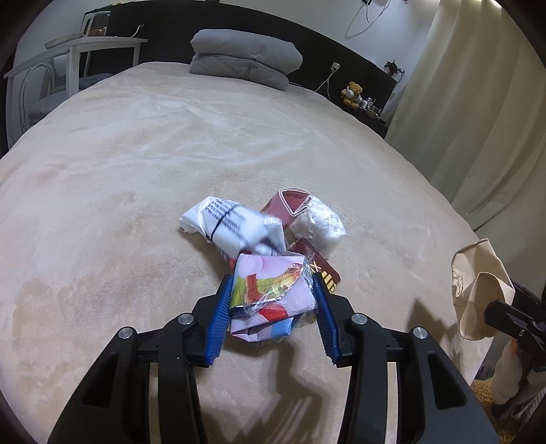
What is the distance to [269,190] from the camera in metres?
0.245

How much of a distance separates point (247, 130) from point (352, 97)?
1.772 metres

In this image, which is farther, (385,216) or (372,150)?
(372,150)

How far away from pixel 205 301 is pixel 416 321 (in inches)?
8.47

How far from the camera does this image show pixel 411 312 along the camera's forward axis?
18.2cm

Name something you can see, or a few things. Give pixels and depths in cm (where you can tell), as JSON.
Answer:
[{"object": "colourful crumpled wrapper", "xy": [270, 294], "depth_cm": 10.0}, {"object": "beige bed", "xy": [137, 171], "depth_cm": 19.3}, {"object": "white printed wrapper", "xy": [232, 225], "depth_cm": 12.8}, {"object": "red carton", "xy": [290, 205], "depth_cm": 15.1}, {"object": "white desk", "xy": [85, 44]}, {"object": "teddy bear", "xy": [353, 92], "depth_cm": 156.3}]

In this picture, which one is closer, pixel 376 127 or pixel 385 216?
pixel 385 216

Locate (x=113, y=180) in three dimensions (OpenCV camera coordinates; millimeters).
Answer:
(-171, -50, 172)

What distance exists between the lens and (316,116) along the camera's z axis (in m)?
0.702

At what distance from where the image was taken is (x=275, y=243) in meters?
0.130

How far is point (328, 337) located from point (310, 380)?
0.229 ft

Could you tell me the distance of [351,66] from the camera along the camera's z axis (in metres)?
1.437

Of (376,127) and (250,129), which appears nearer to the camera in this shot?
(250,129)

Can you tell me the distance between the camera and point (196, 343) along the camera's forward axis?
0.065 metres

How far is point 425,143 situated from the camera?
1.308 meters

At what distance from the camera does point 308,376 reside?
11.6 centimetres

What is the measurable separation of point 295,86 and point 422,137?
3.750 feet

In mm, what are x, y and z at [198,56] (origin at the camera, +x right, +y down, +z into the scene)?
(-458, -1030, 895)
